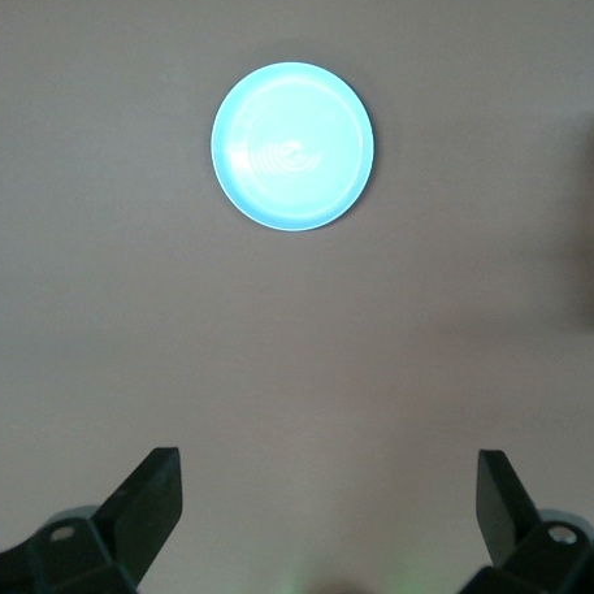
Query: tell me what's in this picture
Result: a round, light blue dish-like object sits on a plain greyish surface, with two black gripper fingers poking in from the bottom corners.
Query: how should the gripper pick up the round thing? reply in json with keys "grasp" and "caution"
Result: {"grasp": "pinch the rim with one finger inside and one outside", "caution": "close gently and keep it level so it doesn't slip"}
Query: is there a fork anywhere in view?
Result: no, there's no fork to be seen.
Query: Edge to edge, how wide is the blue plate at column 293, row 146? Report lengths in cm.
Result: roughly 18.7 cm
